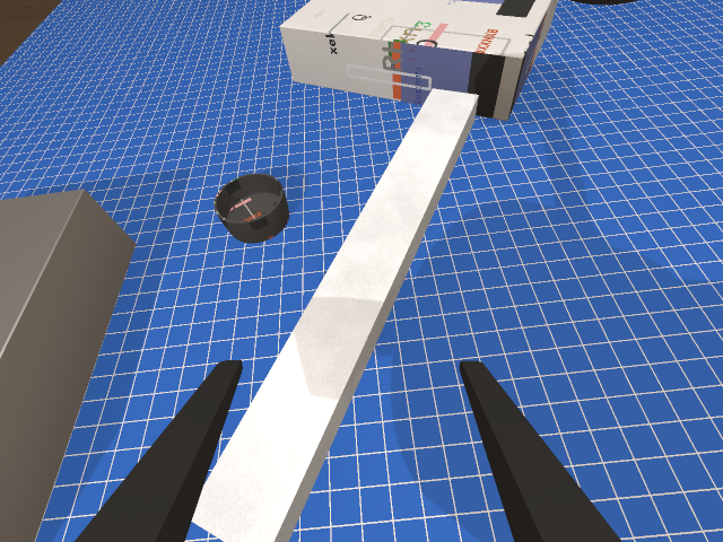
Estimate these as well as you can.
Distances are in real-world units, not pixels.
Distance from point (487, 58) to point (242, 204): 0.17 m
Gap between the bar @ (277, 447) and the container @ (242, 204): 0.05 m
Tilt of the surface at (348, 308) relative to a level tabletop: 0°
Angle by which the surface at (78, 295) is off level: 90°
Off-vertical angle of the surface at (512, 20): 90°
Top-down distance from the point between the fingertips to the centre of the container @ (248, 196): 0.12 m
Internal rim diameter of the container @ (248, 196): 0.04 m
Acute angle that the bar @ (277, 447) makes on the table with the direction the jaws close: 66°
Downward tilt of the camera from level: 55°
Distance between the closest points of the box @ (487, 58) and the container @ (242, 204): 0.12 m
